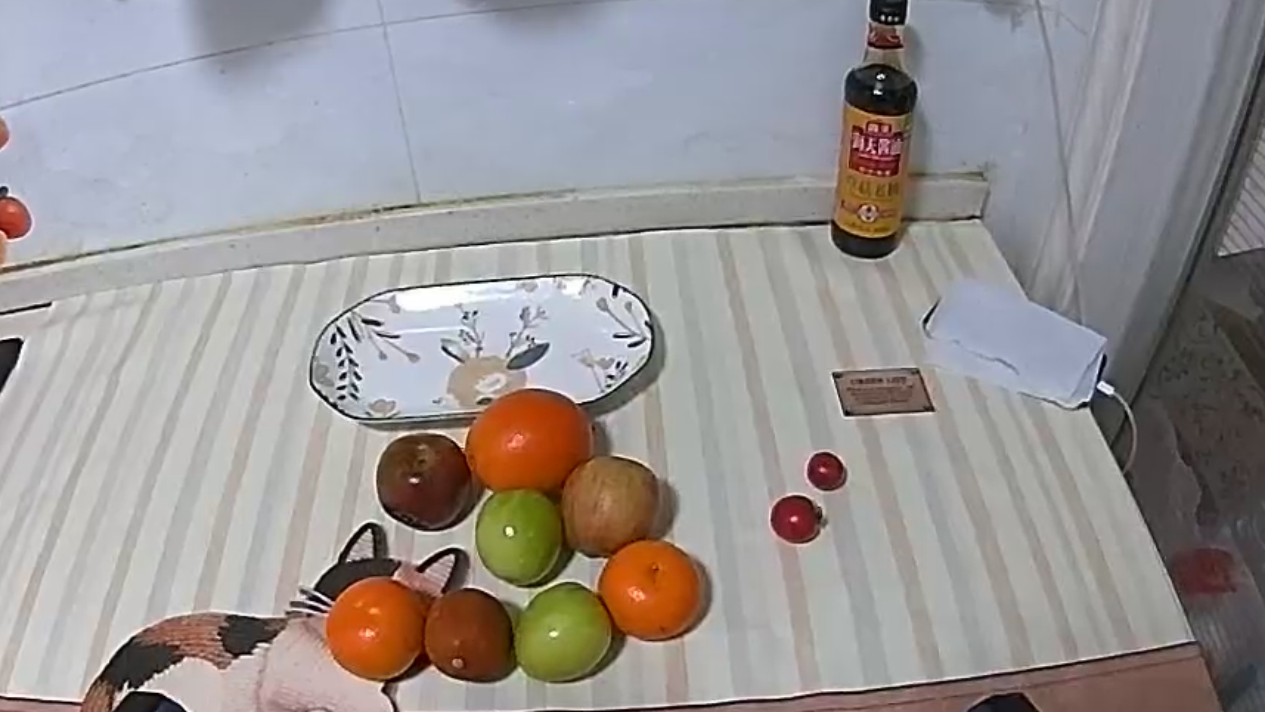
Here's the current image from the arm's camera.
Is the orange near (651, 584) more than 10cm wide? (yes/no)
No

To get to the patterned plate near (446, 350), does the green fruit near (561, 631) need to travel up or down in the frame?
up

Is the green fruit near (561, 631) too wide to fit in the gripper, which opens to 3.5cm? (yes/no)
Yes

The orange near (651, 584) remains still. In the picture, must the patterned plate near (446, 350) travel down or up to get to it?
down

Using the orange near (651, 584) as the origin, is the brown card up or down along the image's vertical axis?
up

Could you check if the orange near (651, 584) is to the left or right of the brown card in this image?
left

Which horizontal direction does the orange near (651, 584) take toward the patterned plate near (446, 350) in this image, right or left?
left

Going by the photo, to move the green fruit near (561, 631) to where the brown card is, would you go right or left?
right

